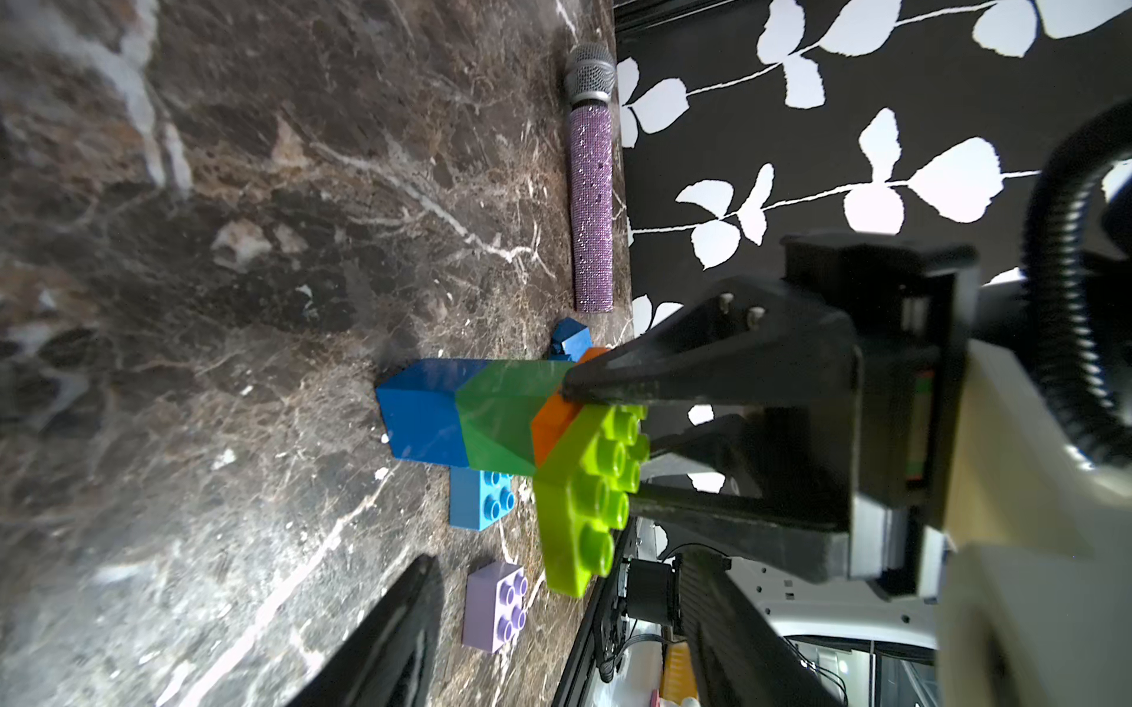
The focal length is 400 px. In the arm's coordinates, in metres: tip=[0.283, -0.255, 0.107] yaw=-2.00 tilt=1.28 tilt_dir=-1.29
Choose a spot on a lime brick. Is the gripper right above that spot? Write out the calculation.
Lime brick: at (587, 475)
Going straight down, the gripper lands at: (556, 567)
Offset right in the picture ≈ 0.002 m
Offset up in the picture ≈ 0.020 m
Picture right, in the arm's axes = (cos(yaw), sin(yaw)) = (cos(-2.00), sin(-2.00)) = (-0.416, -0.909)
Picture up, in the arm's axes = (-sin(yaw), cos(yaw)) = (0.909, -0.416)
Move = offset right × picture right + offset up × picture up = 0.002 × (-0.416, -0.909) + 0.020 × (0.909, -0.416) = (0.017, -0.010) m
Target = tip + move = (0.283, -0.255) + (0.017, -0.010) = (0.300, -0.265) m
Distance to move = √(0.017² + (-0.010)²) = 0.01972 m
Lined up (within 0.02 m)? 0.01972 < 0.02, so yes
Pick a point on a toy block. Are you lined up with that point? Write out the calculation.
Toy block: at (493, 612)
Going straight down, the gripper lands at: (556, 567)
Offset right in the picture ≈ 0.107 m (measured in the arm's xy plane; from this camera angle, the point appears left of the landing spot)
Offset up in the picture ≈ -0.059 m
Picture right, in the arm's axes = (cos(yaw), sin(yaw)) = (cos(-2.00), sin(-2.00)) = (-0.416, -0.909)
Picture up, in the arm's axes = (-sin(yaw), cos(yaw)) = (0.909, -0.416)
Move = offset right × picture right + offset up × picture up = 0.107 × (-0.416, -0.909) + (-0.059) × (0.909, -0.416) = (-0.098, -0.073) m
Target = tip + move = (0.283, -0.255) + (-0.098, -0.073) = (0.185, -0.328) m
Distance to move = √((-0.098)² + (-0.073)²) = 0.122 m
Lined up (within 0.02 m)? 0.122 ≥ 0.02, so no
